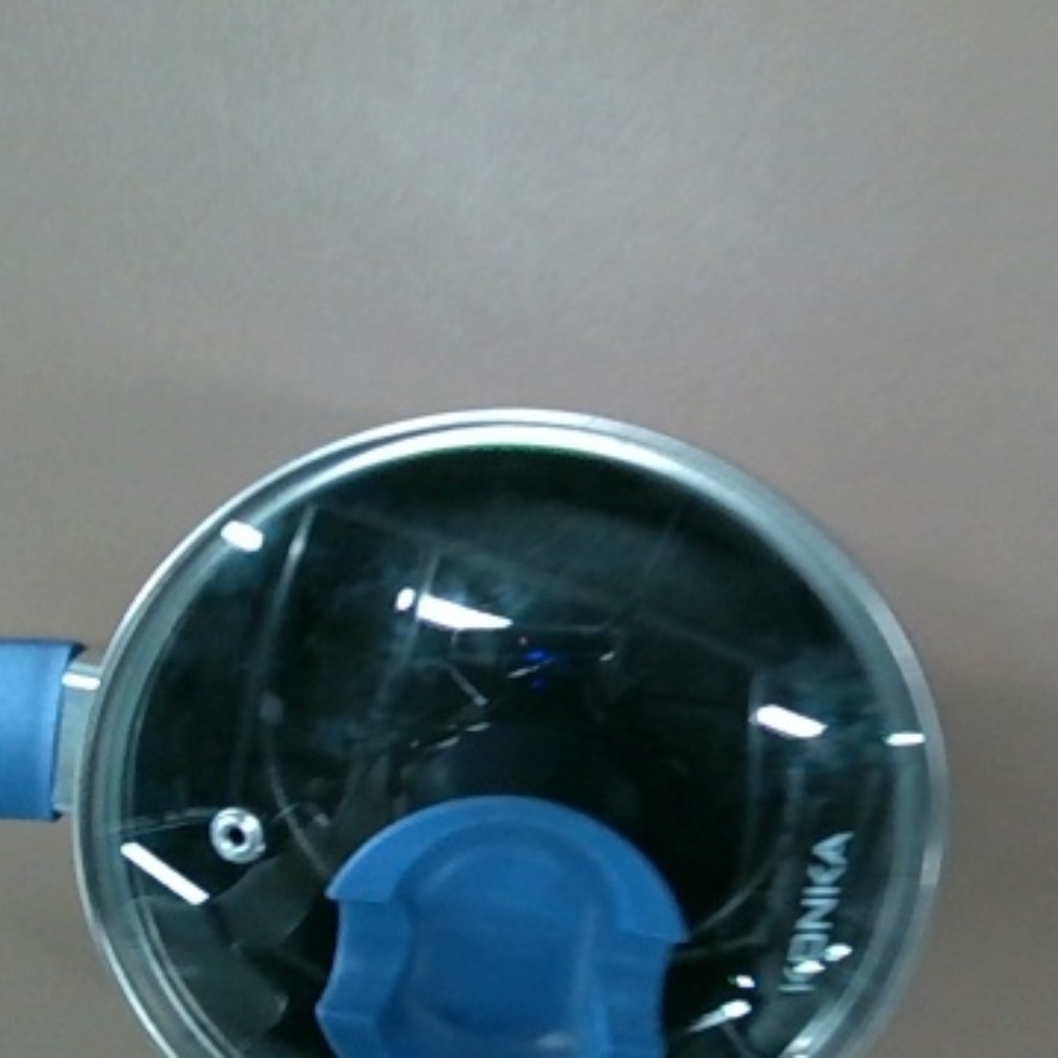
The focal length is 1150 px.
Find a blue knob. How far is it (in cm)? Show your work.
Position in the image: (496, 965)
Endpoints: (334, 949), (665, 983)
Apparent size = √((665 − 334)² + (983 − 949)²) = 333 px
Actual size ≈ 5.6 cm
Distance from the camera = focal length × actual size / apparent size = 1150 × 5.6 / 333 = 19.3 cm
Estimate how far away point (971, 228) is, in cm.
28.6
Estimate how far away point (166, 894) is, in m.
0.233
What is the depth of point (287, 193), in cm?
27.6
